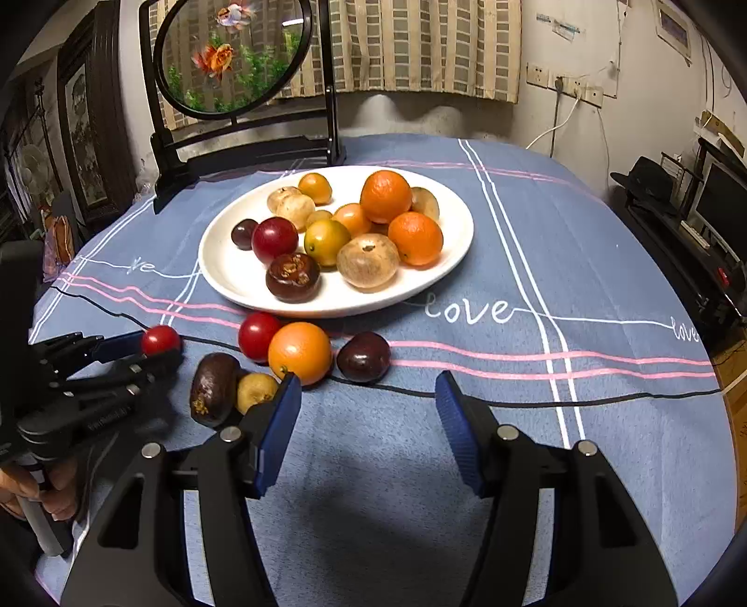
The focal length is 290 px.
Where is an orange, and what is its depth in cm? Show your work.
Position in the image: (416, 235)
Edge pixels: (403, 213), (431, 262)
Span in the image = sqrt((431 - 403)**2 + (262 - 213)**2) = 56 px
True span ~ 4.3 cm
Distance from the camera = focal length * true span / span in the image = 290 * 4.3 / 56 = 22.3 cm
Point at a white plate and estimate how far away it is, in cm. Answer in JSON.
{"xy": [234, 272], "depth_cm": 23.0}
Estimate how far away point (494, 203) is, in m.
0.297
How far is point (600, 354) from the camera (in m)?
0.146
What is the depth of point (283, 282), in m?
0.194
